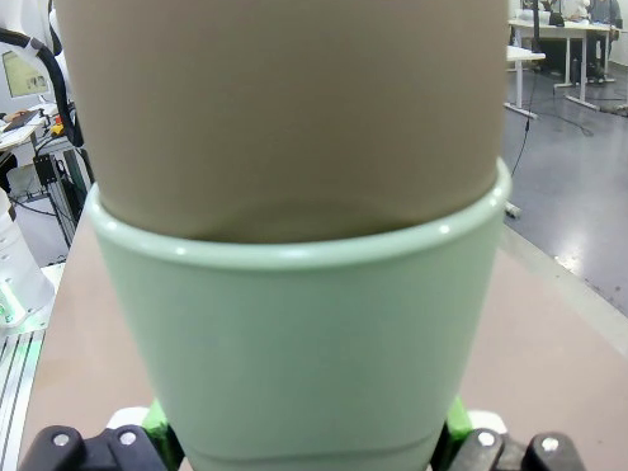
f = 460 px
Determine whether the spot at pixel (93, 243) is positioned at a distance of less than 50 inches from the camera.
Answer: Yep
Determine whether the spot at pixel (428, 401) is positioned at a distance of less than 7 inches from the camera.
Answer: Yep
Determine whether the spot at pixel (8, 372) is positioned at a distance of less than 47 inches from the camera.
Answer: Yep
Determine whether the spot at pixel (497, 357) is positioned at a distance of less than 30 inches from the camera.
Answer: Yep
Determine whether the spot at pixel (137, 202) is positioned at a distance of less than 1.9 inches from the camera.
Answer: Nope
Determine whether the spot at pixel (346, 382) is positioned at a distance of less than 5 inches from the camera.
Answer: Yep
